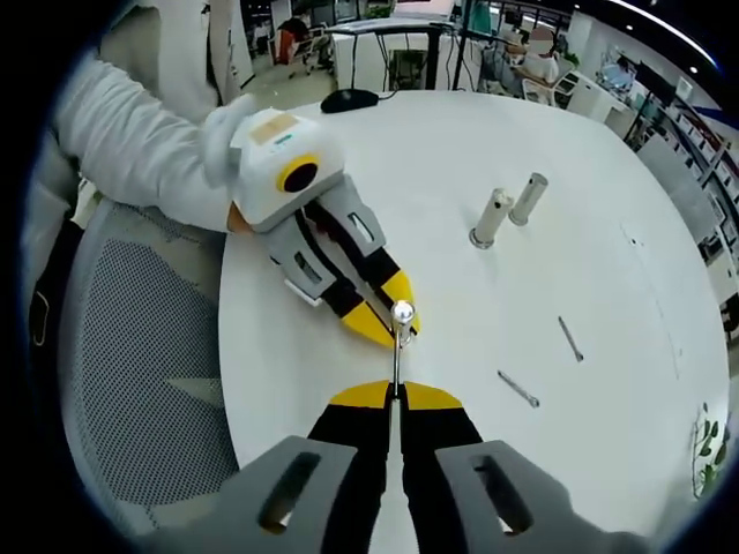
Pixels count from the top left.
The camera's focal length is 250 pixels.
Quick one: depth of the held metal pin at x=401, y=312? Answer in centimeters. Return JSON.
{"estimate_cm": 13.8}
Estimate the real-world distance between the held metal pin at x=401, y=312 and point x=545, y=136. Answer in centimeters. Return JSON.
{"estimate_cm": 50.0}
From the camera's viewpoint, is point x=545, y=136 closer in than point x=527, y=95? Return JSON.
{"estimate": true}
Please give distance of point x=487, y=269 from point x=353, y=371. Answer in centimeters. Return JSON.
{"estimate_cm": 15.3}
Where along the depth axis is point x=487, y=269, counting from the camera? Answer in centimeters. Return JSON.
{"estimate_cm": 22.0}
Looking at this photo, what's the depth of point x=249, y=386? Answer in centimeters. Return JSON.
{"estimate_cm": 17.1}
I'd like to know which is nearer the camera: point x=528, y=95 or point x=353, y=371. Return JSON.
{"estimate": "point x=353, y=371"}
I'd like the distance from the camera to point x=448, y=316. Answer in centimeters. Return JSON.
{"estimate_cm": 20.0}
